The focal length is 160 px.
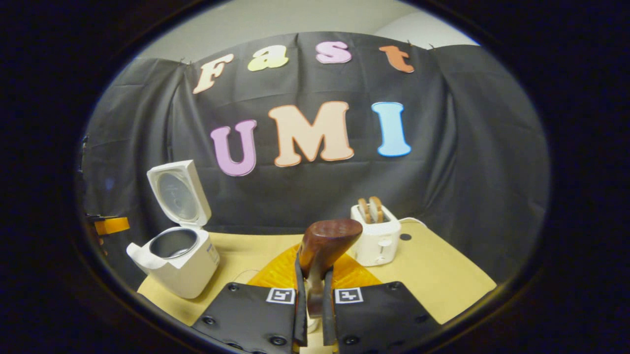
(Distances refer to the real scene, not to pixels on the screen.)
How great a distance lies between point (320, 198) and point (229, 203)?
0.418 ft

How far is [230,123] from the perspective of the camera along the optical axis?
0.17 meters

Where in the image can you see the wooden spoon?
[324,243]

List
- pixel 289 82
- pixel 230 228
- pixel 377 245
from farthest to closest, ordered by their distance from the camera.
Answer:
pixel 230 228 > pixel 289 82 > pixel 377 245

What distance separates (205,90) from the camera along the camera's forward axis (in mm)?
160

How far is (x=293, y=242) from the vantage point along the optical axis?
152 mm

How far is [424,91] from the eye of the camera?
6.28 inches

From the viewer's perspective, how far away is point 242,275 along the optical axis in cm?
9.9

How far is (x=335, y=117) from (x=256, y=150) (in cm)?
10.5

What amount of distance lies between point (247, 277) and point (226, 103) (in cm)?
23.0

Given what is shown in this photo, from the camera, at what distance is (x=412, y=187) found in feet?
0.57

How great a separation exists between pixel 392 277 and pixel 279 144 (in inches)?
7.39

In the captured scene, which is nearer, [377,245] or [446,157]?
[377,245]

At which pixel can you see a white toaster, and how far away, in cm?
(376,236), 9.4 cm

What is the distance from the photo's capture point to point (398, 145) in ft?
0.56

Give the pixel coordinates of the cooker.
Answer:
(177, 261)

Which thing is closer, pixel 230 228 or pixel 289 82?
pixel 289 82

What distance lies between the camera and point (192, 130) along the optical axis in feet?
0.57

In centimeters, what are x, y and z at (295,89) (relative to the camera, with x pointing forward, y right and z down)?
(16.4, -2.6, -13.0)

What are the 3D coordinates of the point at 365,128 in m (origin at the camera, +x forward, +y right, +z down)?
(0.172, 0.059, -0.071)
